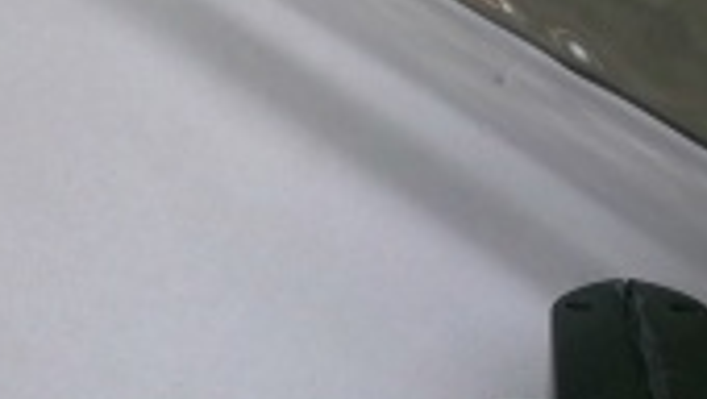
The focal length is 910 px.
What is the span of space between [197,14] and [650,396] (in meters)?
0.097

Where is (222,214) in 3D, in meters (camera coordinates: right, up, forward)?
(-0.017, -0.002, 0.132)

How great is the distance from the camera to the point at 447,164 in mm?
127

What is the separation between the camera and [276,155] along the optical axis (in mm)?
134

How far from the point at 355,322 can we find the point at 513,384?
0.023m

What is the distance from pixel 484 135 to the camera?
12.8cm

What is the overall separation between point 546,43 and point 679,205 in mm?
30

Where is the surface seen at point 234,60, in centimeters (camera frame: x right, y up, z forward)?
(-1.6, 2.0, 14.1)

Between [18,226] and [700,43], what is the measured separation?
0.317 feet

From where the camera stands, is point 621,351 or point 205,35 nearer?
point 621,351

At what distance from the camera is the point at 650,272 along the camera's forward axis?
115 mm

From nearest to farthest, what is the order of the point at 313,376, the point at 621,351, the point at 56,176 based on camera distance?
the point at 621,351 → the point at 313,376 → the point at 56,176

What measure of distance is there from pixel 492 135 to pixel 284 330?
3.9 centimetres

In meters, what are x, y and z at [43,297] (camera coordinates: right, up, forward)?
(-0.041, -0.014, 0.133)

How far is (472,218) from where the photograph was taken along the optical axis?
0.404 ft

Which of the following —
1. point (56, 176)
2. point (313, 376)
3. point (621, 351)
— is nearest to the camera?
point (621, 351)

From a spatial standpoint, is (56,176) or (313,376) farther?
(56,176)

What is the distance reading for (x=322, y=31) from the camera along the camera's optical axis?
0.140 metres

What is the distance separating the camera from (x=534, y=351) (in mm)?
114

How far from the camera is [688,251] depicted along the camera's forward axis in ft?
0.374

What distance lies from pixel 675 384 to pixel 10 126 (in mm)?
108

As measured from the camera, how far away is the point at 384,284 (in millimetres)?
122
